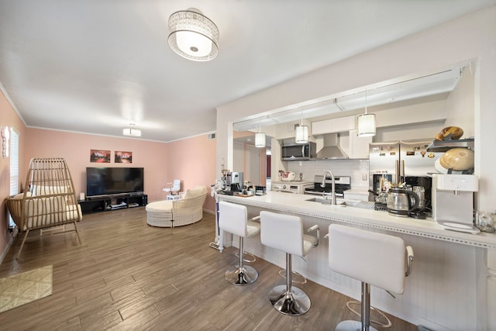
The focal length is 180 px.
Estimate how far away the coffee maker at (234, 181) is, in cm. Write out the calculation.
Edges: (234, 171), (234, 191)
Real size ≈ 32.9 cm
Apparent size = 191 - 171 = 20 px
Depth = focal length × real size / apparent size = 180 × 32.9 / 20 = 296.1 cm
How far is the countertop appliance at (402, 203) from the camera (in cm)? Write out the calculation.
Edges: (386, 201), (419, 201)
Real size ≈ 29.2 cm
Apparent size = 419 - 386 = 33 px
Depth = focal length × real size / apparent size = 180 × 29.2 / 33 = 159.3 cm
